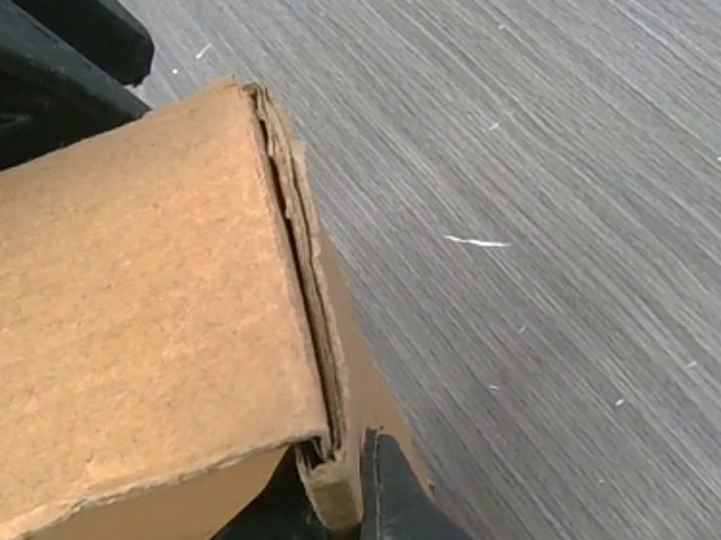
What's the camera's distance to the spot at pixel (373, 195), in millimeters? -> Somewhere near 321 mm.
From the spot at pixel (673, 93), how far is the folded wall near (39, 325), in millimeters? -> roughly 280 mm
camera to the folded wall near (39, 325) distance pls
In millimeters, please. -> Around 94 mm.
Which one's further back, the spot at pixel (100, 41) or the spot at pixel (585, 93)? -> The spot at pixel (585, 93) is further away.
